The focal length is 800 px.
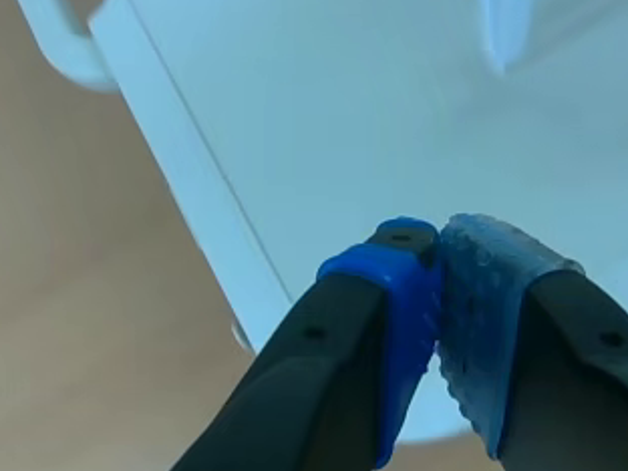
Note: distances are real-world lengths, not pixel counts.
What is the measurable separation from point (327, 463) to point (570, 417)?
2.9cm

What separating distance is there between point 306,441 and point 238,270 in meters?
0.205

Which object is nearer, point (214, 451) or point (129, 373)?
point (214, 451)

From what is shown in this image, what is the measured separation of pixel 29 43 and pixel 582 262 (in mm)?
503

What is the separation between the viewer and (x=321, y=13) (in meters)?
0.292

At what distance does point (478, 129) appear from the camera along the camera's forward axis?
0.266m

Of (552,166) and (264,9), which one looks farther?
(264,9)

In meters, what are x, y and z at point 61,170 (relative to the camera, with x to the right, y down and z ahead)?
(-0.182, -0.047, 0.584)

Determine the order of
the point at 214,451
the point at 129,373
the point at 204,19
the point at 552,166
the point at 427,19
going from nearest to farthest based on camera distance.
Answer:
the point at 214,451 < the point at 552,166 < the point at 427,19 < the point at 204,19 < the point at 129,373

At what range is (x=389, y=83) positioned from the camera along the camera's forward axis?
278 mm

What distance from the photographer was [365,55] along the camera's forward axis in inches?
11.15

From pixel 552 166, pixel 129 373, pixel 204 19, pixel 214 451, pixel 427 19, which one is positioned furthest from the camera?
pixel 129 373

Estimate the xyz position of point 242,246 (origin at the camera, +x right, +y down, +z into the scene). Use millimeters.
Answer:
(-25, 4, 280)

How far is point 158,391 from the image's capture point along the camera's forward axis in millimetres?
530

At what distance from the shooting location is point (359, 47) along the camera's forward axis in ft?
0.933

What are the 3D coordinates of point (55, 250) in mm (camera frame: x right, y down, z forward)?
(-182, 11, 572)

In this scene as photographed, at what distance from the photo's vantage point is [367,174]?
0.897ft

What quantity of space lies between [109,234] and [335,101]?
320 mm

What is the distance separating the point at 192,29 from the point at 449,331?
215 millimetres

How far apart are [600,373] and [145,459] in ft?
1.575

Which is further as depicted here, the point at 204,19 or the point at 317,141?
the point at 204,19

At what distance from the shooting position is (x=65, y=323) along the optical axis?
21.98 inches

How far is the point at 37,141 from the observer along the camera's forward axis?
59.6 cm
